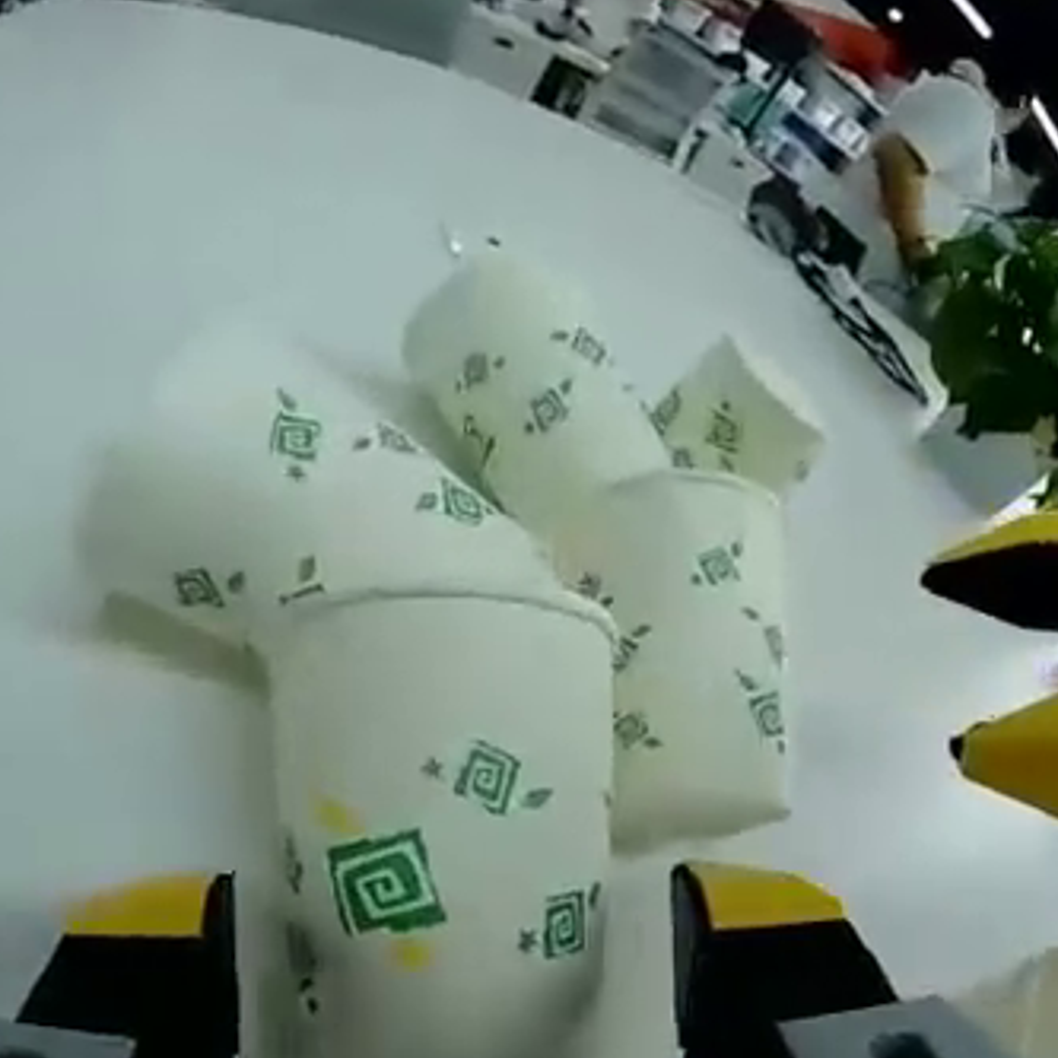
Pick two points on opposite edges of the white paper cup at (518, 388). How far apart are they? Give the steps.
True size ≈ 5.8 cm
Edges: (451, 426), (604, 341)
Size in the image = √((604 - 451)² + (426 - 341)²) = 175 px
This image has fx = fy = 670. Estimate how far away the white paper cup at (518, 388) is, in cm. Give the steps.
Depth = focal length × true size / size in the image = 670 × 5.8 / 175 = 22.2 cm
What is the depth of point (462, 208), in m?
0.403
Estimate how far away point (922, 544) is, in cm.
41.6
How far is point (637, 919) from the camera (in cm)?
16.3
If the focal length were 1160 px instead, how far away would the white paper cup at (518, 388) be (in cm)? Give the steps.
Depth = focal length × true size / size in the image = 1160 × 5.8 / 175 = 38.4 cm
